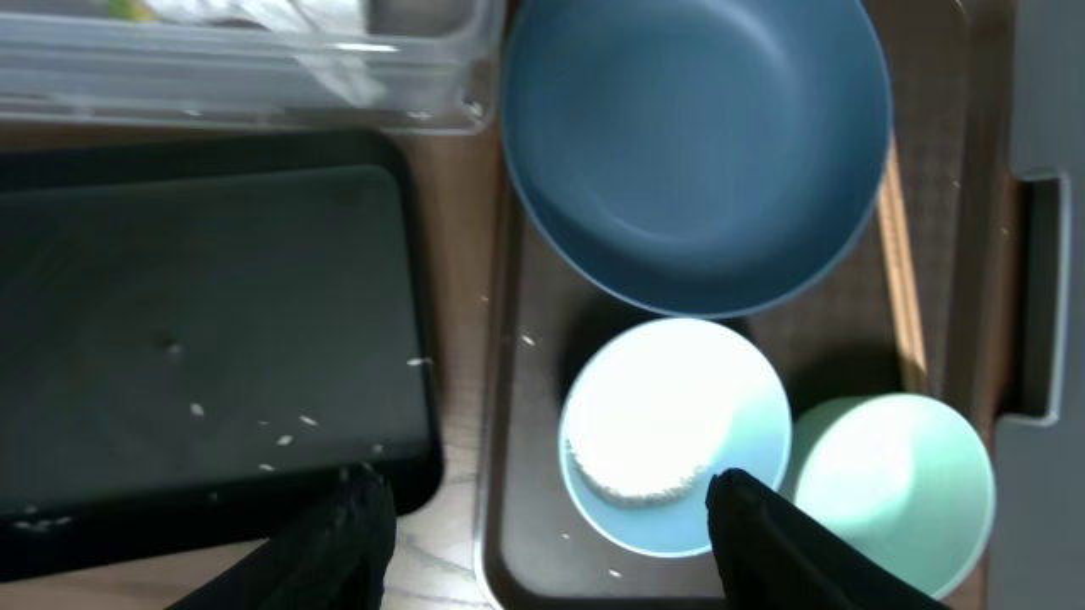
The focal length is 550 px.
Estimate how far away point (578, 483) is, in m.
0.280
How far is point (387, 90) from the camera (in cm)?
26.3
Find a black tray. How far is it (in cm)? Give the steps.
Position in the image: (212, 278)
Endpoints: (194, 142), (222, 543)
Apparent span = √((222 - 194)² + (543 - 142)²) = 402 px
Physical span ≈ 20.1 cm
Distance = focal length × physical span / apparent span = 550 × 20.1 / 402 = 27.5 cm
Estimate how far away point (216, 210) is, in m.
0.282
